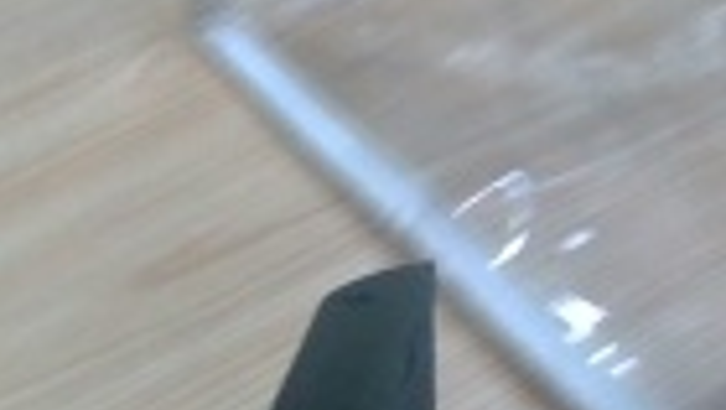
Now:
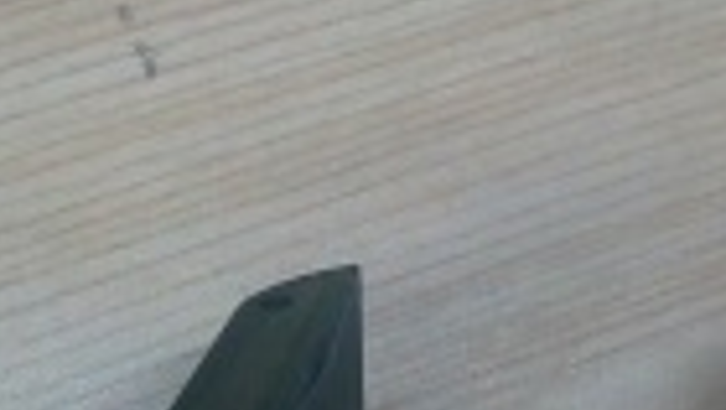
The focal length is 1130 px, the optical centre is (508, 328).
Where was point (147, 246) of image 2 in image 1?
out of view
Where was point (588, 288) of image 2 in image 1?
out of view
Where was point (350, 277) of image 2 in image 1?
on the gripper
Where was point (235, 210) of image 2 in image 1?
out of view
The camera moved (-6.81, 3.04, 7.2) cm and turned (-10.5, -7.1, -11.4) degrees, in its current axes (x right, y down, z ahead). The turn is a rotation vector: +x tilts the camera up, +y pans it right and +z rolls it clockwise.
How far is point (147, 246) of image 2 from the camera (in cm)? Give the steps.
Match in image 1: out of view, so can't triangulate
Depth by eye: about 12.0 cm
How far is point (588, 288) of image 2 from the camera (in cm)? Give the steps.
Match in image 1: out of view, so can't triangulate
Depth by eye: about 11.9 cm
